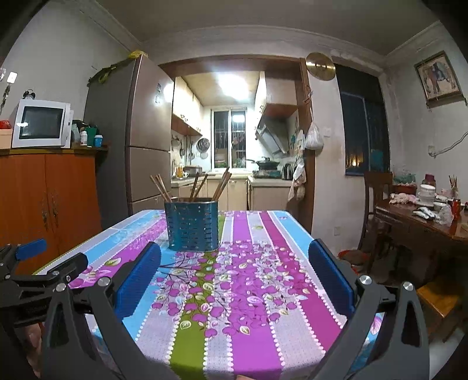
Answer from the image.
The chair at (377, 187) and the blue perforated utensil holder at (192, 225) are 1.975 meters apart.
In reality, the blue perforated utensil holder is 0.144 meters wide.
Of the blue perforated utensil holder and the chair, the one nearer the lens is the blue perforated utensil holder.
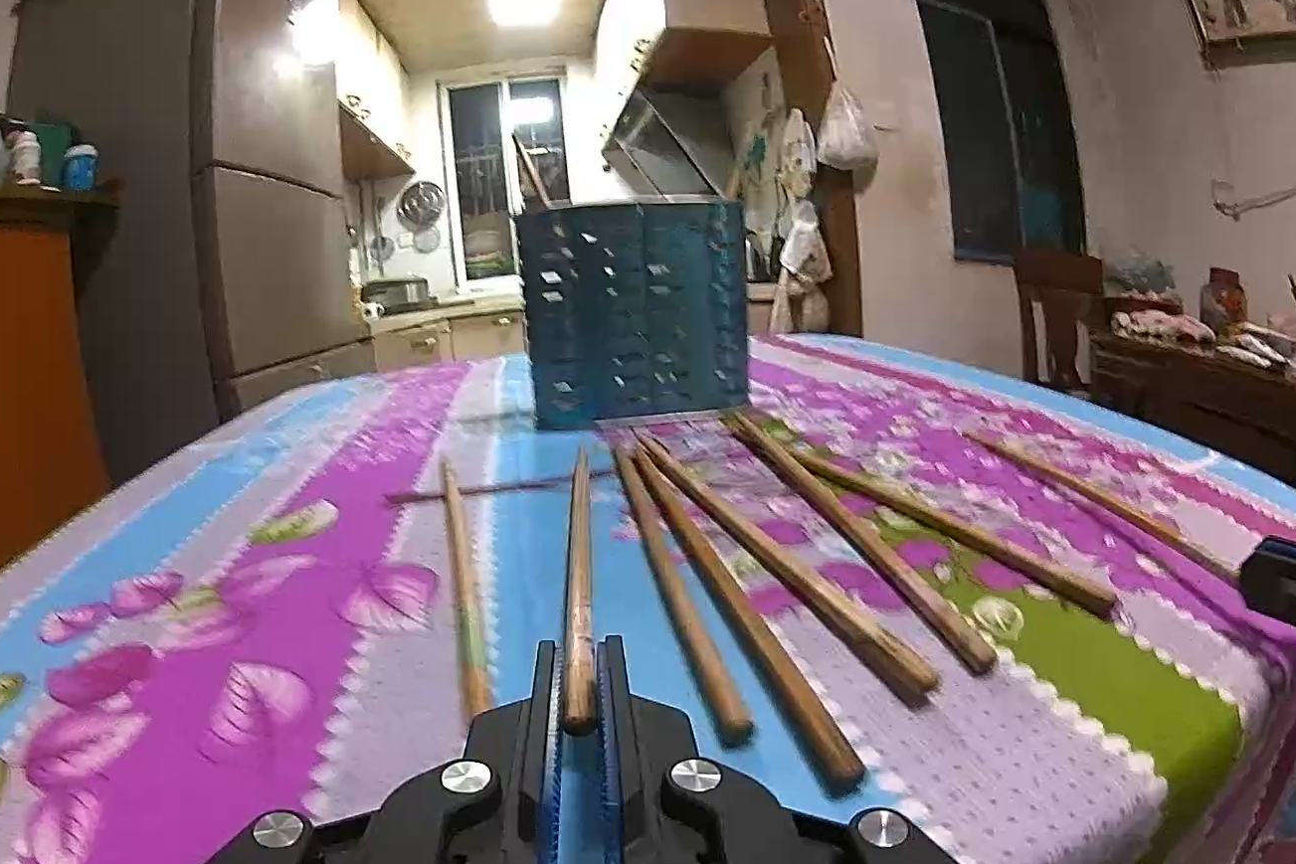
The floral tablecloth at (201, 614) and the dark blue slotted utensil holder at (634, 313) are 0.287 meters apart.
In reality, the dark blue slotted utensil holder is 0.143 meters wide.
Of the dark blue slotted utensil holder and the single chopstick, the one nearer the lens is the single chopstick.
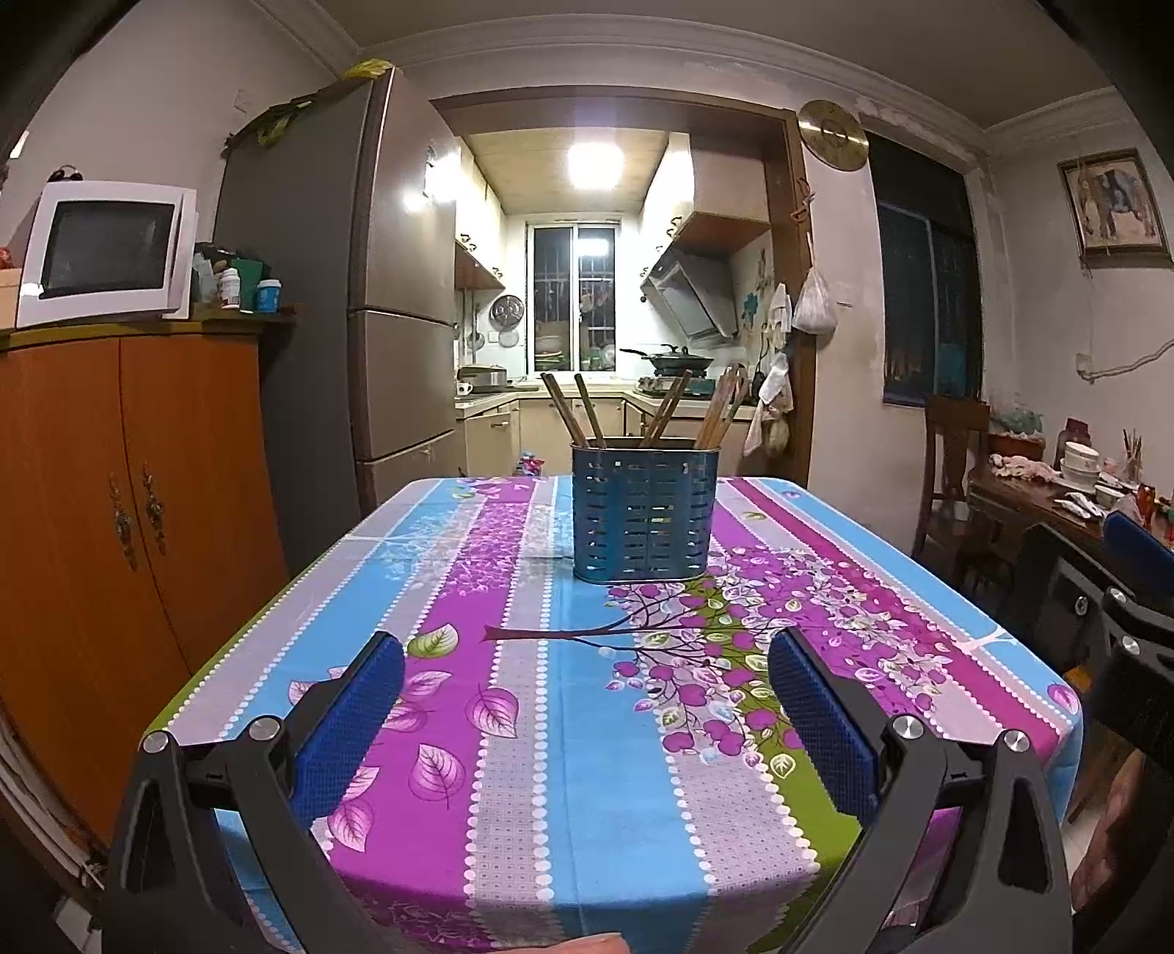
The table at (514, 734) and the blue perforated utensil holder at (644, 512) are 0.253 meters apart.
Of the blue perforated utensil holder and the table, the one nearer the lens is the table.
